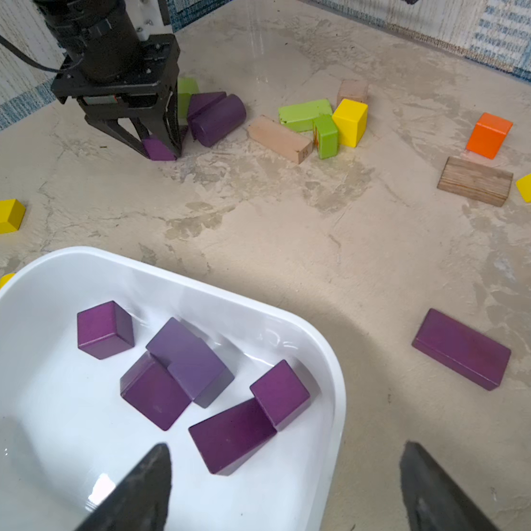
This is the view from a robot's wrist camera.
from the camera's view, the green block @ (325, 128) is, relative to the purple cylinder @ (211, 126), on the right.
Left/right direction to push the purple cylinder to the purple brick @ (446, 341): right.
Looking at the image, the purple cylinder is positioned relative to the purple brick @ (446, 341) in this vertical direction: up.
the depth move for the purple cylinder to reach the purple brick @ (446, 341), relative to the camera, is closer
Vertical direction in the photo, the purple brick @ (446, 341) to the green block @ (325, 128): up.
